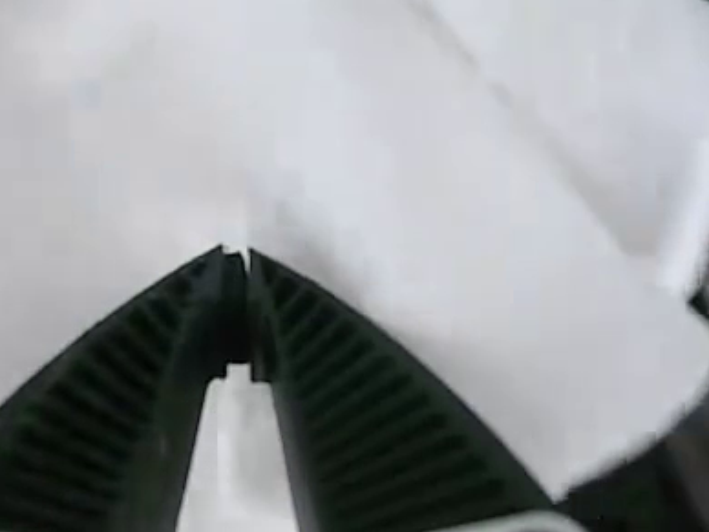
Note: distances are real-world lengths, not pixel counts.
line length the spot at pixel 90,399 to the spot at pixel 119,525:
1.9 cm.
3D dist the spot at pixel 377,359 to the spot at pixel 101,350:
3.6 cm.
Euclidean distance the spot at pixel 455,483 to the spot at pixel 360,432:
1.3 cm.
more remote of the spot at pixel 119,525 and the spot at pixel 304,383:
The spot at pixel 304,383.
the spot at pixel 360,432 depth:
9.8 cm.
